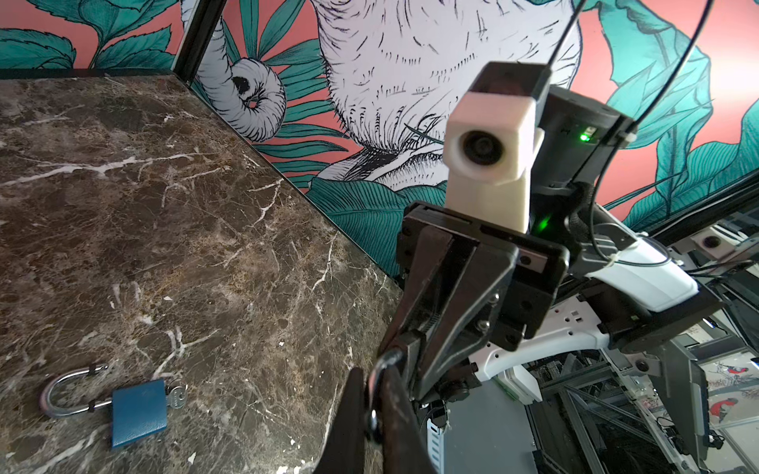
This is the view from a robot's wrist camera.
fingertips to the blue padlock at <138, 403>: 29 cm.
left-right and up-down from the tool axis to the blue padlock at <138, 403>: 22 cm left, 16 cm down.
